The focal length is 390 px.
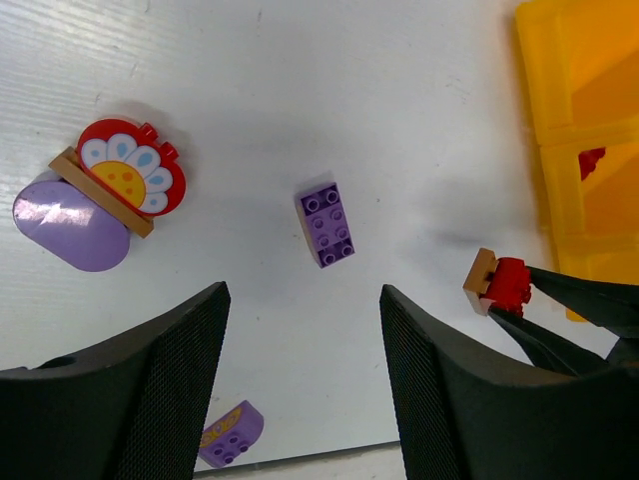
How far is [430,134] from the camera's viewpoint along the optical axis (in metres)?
0.331

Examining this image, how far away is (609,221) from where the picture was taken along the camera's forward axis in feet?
1.286

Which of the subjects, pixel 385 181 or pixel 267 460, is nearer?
pixel 385 181

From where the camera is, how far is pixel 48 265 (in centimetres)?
25.3

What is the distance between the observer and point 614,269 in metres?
0.483

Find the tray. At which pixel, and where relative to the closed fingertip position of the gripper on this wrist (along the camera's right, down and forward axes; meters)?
(584, 130), offset (0.229, -0.112, 0.175)

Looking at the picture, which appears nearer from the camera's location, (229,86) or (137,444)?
(137,444)

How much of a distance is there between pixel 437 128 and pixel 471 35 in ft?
0.248

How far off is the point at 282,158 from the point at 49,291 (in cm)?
18.3

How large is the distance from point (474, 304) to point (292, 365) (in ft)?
0.572

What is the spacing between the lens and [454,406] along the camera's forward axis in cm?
6.9

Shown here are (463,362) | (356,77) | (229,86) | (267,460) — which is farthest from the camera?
(267,460)

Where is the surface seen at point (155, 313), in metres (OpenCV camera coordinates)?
(-0.123, 0.053, 0.293)

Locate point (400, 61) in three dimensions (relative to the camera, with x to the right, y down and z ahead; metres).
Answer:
(0.063, -0.138, 0.297)

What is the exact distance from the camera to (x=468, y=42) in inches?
12.33

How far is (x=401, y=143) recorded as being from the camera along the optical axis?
323mm

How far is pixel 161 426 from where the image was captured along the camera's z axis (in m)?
0.090

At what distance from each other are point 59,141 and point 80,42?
58mm
